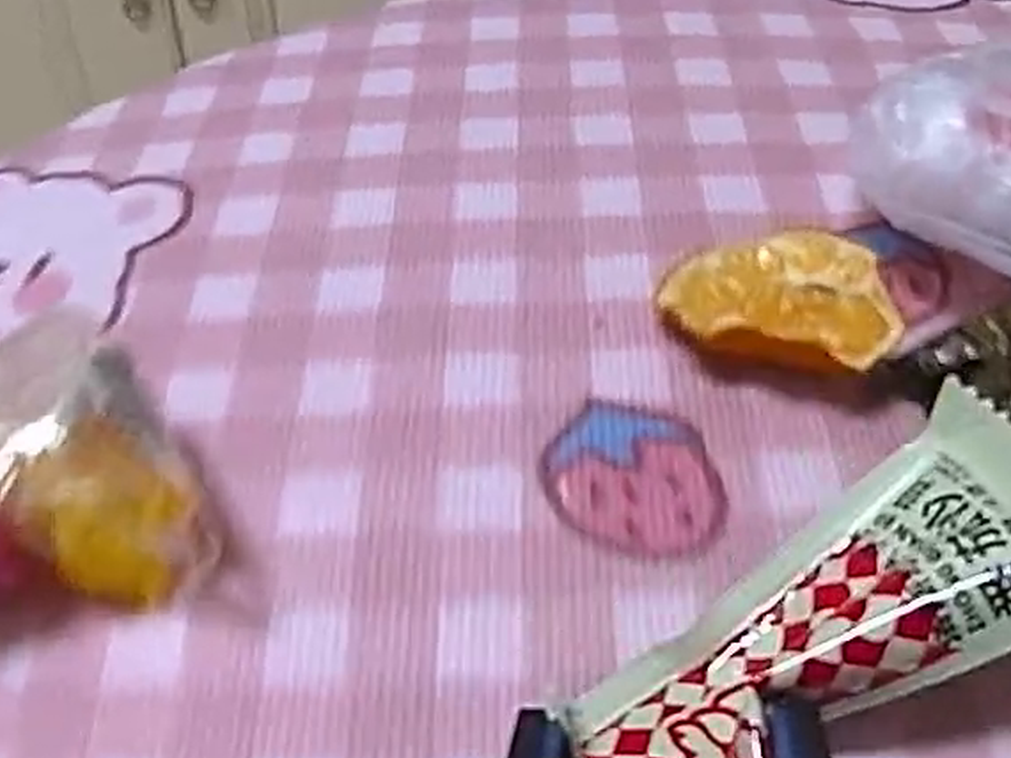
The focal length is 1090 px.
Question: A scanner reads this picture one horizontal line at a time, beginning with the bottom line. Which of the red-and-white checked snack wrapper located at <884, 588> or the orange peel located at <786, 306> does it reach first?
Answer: The red-and-white checked snack wrapper.

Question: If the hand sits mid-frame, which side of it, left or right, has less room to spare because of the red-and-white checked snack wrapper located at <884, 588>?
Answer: Right.

